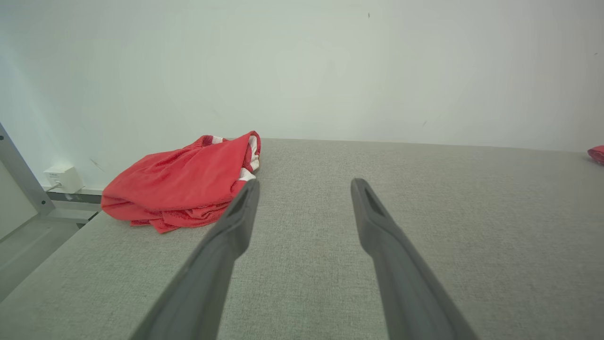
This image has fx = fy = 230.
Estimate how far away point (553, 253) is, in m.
0.220
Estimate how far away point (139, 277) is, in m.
0.211
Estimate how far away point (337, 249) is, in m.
0.231
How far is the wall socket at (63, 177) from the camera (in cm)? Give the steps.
Real size ≈ 10.5 cm
Endpoints: (57, 165), (71, 193)
Apparent size = √((71 - 57)² + (193 - 165)²) = 31 px
Distance = focal length × real size / apparent size = 230 × 10.5 / 31 = 77.9 cm
